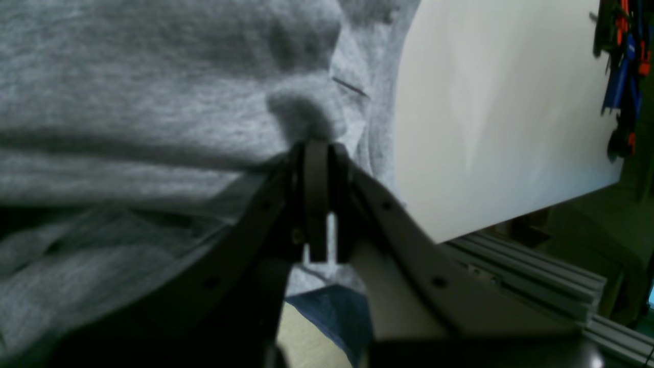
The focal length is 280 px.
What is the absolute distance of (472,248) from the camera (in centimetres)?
48.3

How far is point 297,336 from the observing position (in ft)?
3.940

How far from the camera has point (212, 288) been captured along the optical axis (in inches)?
2.22

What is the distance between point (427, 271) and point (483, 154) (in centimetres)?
26.5

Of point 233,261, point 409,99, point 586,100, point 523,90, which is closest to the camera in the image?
point 233,261

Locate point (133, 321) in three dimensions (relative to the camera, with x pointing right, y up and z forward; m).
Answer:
(-0.033, -0.024, 0.048)

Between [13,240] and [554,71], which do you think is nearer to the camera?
[13,240]

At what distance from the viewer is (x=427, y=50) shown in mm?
200

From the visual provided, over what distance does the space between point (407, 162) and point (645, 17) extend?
55.1 cm

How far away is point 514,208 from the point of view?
357 millimetres

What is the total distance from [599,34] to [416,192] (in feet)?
1.324

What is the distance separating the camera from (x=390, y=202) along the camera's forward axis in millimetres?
84

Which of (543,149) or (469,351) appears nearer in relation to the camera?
(469,351)

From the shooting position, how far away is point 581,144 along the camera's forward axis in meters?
0.458

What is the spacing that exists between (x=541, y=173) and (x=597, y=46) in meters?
0.206

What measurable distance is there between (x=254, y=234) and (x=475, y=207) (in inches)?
11.19

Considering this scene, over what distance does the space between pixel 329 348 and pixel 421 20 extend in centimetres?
146.1

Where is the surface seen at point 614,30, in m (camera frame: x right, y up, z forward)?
(0.394, 0.211, 0.376)

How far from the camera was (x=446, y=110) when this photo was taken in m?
0.230

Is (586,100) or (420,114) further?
(586,100)

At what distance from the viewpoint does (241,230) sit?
0.241ft

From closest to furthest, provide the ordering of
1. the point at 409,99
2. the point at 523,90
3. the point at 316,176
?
1. the point at 316,176
2. the point at 409,99
3. the point at 523,90

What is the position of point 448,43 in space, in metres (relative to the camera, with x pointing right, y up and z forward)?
(0.092, 0.108, 0.213)
